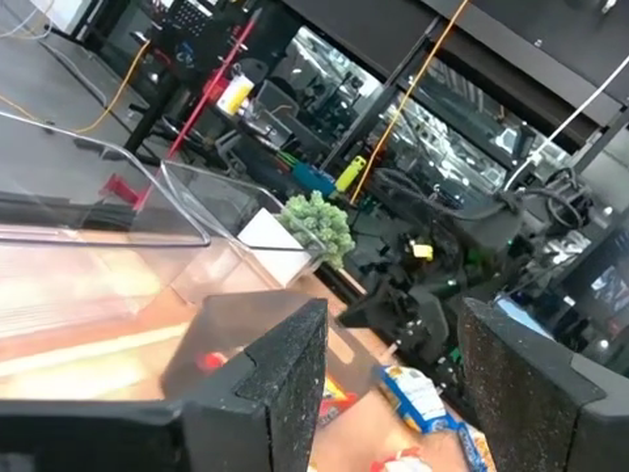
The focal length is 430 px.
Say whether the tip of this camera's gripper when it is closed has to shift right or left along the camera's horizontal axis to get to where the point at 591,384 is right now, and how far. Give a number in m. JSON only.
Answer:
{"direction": "right", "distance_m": 0.021}

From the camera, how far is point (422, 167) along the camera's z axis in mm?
3582

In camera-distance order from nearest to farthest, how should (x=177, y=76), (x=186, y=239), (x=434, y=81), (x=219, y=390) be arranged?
1. (x=219, y=390)
2. (x=186, y=239)
3. (x=177, y=76)
4. (x=434, y=81)

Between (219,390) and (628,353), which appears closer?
(219,390)

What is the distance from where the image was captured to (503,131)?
3277mm

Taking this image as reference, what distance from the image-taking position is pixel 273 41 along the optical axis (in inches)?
137.72

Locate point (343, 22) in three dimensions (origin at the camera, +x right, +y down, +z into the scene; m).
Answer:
(0.251, -1.763, 3.504)

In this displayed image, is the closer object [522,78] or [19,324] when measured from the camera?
[19,324]

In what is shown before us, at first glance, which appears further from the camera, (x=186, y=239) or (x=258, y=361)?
(x=186, y=239)

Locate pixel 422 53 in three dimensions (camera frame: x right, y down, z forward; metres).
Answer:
(0.883, -1.485, 3.380)

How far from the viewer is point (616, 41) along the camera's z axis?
2.82 m

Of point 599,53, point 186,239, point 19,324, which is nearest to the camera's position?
point 19,324

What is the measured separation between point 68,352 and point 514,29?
3621 mm

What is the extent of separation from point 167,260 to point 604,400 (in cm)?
35.7

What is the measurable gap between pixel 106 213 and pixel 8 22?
3.62m

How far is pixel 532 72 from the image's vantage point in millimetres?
3025

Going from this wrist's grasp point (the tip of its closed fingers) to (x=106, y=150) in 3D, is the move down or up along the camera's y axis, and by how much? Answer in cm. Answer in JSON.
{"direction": "up", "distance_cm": 10.4}

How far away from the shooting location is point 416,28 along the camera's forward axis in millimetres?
3331

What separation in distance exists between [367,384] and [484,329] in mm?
421

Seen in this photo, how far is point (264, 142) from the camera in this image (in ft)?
7.53

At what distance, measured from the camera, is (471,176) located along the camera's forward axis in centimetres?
344.1

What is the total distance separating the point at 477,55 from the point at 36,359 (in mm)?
3573

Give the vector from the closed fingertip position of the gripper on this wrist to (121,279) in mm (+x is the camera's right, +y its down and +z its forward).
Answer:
(-174, 15, 245)

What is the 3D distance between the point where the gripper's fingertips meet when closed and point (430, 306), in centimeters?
33.0

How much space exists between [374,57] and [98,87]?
210.1 cm

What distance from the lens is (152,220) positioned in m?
0.45

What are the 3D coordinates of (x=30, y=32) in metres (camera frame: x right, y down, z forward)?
(-2.062, -1.490, 3.286)
